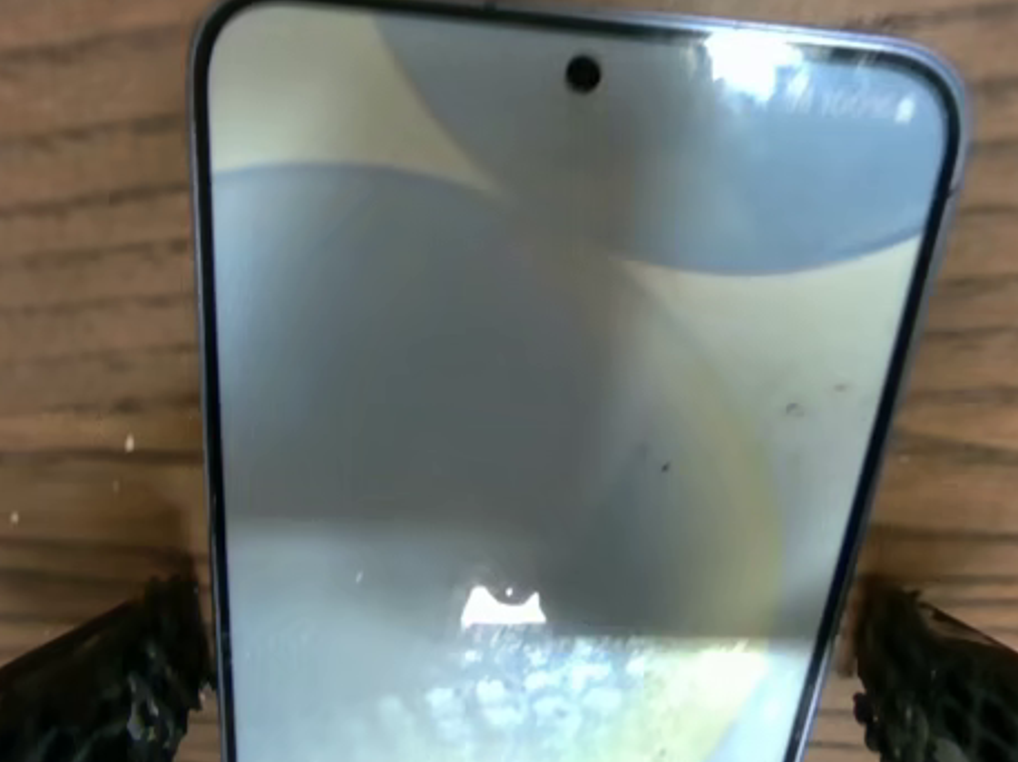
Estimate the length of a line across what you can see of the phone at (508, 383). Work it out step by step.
Real span ≈ 8.3 cm
Edges: (203, 383), (901, 383)
Apparent span = 901 − 203 = 698 px
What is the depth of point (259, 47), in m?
0.074
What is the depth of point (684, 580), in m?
0.092
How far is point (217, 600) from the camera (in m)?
0.094
